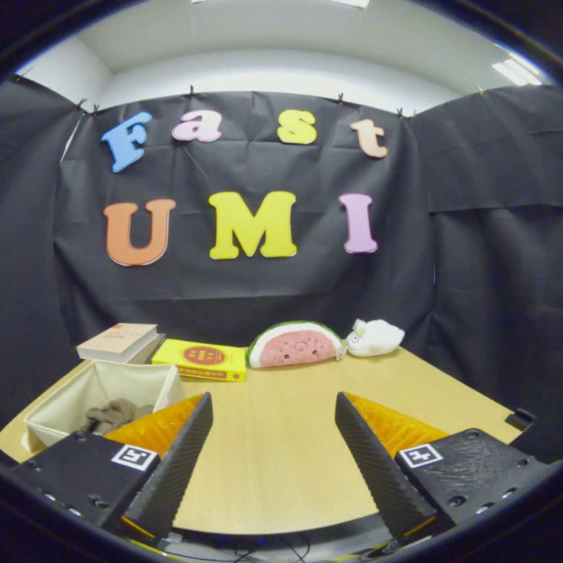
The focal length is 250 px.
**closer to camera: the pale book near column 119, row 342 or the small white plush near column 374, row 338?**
That's the pale book.

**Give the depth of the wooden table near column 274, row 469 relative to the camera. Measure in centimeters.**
It's roughly 30.8 centimeters from the lens.

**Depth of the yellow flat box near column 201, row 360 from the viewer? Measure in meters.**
0.673 meters or so.

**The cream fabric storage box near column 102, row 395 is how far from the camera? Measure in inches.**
Roughly 14.7 inches from the viewpoint.

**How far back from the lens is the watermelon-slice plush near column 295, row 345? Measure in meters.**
Depth: 0.734 meters.

